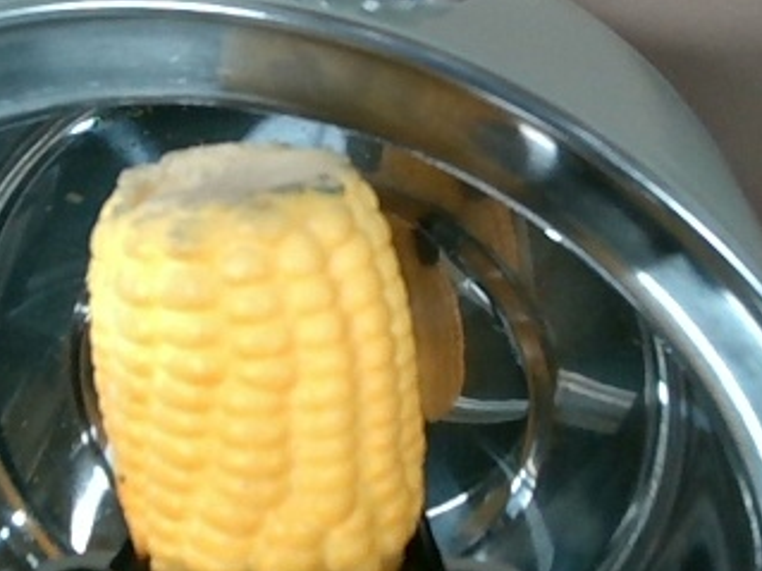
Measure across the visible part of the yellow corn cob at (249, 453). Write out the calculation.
True size ~ 4.3 cm
Edge pixels: (114, 467), (423, 436)
Size in the image = sqrt((423 - 114)**2 + (467 - 436)**2) = 311 px
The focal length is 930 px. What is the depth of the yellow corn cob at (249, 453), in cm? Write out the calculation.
Distance from the camera = focal length * true size / size in the image = 930 * 4.3 / 311 = 12.9 cm
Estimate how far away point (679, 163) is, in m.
0.128
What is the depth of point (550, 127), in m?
0.125
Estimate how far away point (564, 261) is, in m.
0.180
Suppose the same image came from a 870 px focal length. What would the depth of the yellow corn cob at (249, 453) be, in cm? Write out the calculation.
Distance from the camera = focal length * true size / size in the image = 870 * 4.3 / 311 = 12.0 cm
